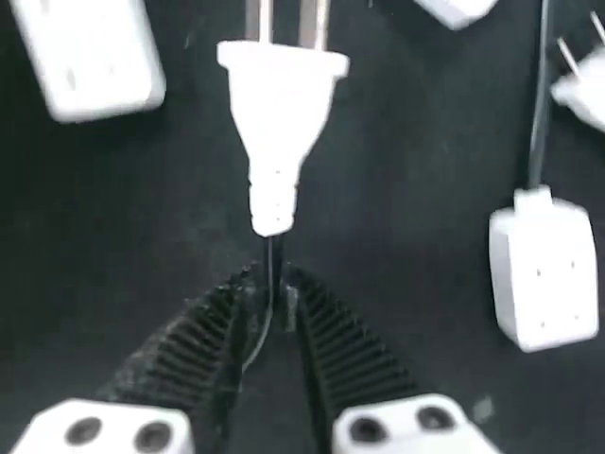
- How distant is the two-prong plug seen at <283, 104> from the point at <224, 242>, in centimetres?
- Estimated: 7.1 cm.
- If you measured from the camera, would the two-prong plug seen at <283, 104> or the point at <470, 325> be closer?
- The two-prong plug seen at <283, 104> is the nearer one.
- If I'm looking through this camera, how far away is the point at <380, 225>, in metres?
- Roughly 0.162 m from the viewpoint.
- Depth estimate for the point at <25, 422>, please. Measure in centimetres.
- About 18.4 cm.
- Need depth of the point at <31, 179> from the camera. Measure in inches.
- I'd estimate 5.9 in.
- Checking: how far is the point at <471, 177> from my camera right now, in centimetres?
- Its depth is about 15.7 cm.
